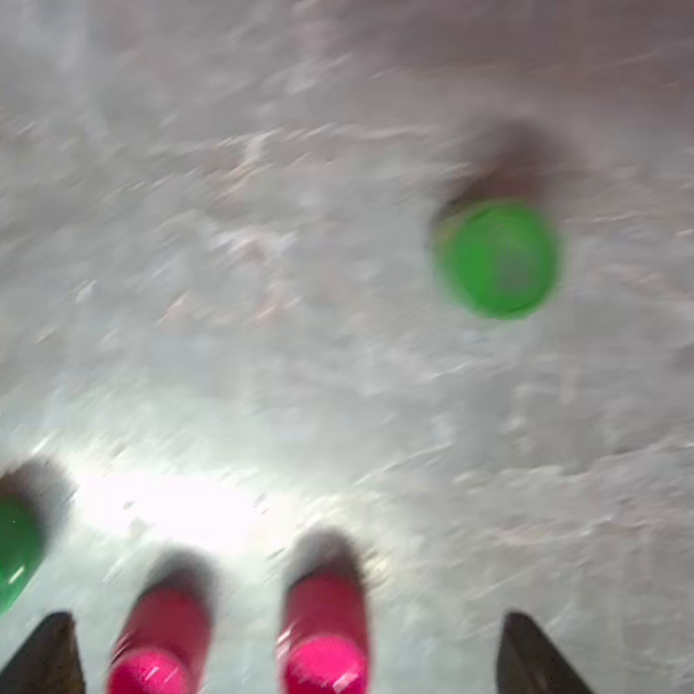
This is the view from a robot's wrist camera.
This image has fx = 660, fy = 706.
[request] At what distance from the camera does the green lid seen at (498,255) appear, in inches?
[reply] about 7.5 in
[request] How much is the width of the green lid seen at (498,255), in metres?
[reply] about 0.032 m
